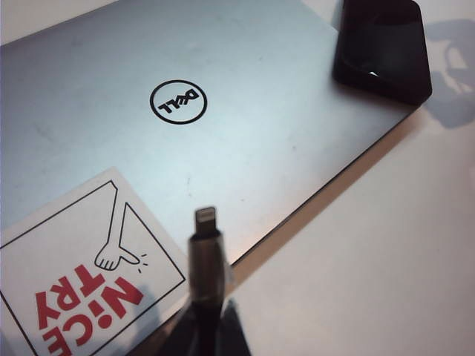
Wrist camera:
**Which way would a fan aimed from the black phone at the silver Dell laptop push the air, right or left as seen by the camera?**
left

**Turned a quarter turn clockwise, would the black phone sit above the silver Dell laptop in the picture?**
no

